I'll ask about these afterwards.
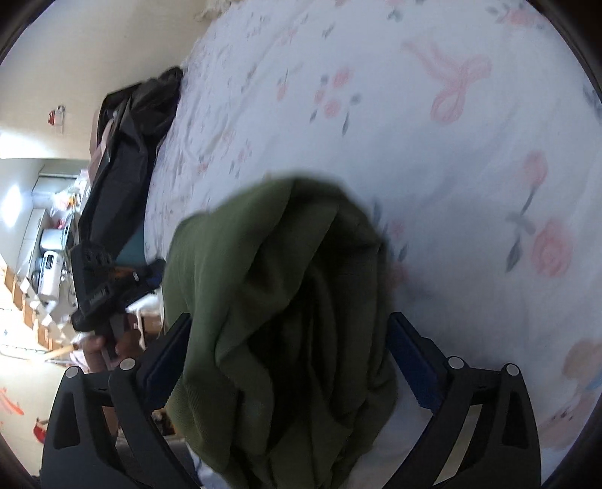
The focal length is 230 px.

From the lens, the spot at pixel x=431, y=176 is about 0.083 m away.
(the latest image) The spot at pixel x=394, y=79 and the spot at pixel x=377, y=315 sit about 0.124 m from each other.
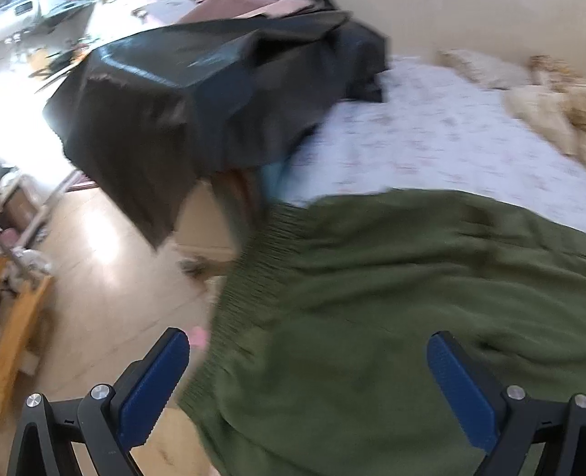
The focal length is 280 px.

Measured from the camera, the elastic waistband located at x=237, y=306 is 0.306 m away.
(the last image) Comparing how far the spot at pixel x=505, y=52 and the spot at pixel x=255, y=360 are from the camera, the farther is the spot at pixel x=505, y=52.
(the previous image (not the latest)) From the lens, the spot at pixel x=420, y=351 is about 0.067 m away.
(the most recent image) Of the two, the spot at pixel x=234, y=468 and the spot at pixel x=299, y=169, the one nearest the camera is the spot at pixel x=234, y=468.
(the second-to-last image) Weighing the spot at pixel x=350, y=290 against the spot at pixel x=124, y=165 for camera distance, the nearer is the spot at pixel x=350, y=290.
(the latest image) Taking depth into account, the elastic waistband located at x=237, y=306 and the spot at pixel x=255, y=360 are 0.075 m apart.
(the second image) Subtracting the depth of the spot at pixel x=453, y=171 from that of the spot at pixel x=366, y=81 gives 0.228 m.
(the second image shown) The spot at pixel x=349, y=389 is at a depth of 0.236 m.
